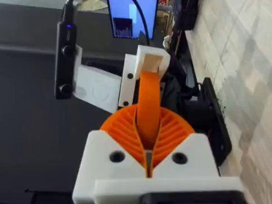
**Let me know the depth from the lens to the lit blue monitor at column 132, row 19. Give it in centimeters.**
around 157.4 cm

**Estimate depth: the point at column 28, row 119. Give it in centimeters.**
around 235.8 cm

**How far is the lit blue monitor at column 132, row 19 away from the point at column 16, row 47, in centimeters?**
around 232.9 cm

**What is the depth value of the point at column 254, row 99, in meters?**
around 0.301 m

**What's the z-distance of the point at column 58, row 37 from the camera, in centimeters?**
around 32.2 cm

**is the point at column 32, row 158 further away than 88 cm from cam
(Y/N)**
Y

